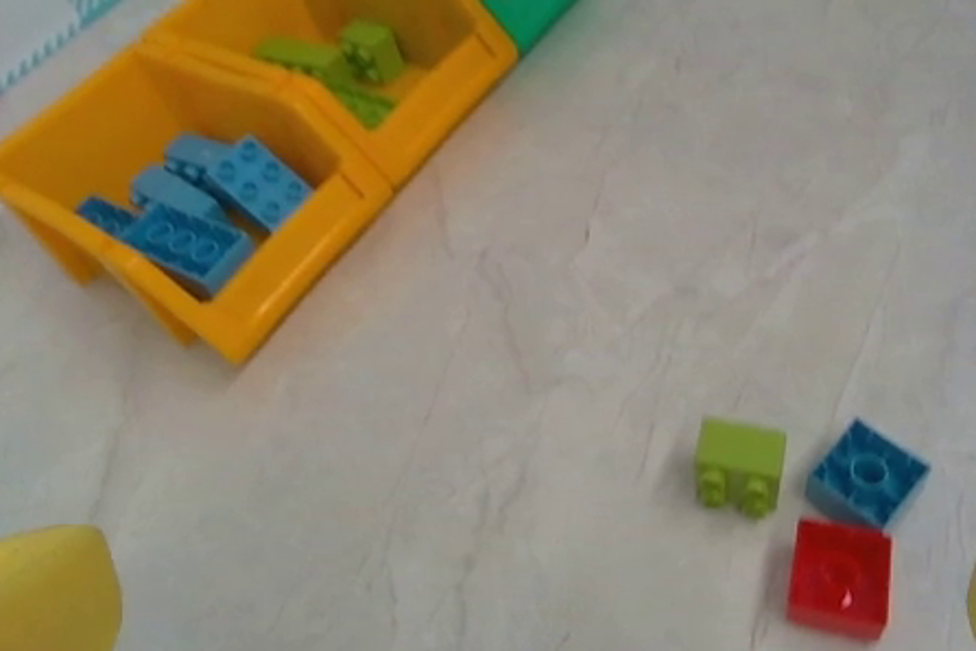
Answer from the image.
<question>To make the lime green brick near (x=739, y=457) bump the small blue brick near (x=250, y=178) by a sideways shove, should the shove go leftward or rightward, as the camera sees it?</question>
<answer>Leftward.</answer>
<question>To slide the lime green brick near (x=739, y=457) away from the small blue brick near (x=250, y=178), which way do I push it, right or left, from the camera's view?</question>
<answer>Right.</answer>
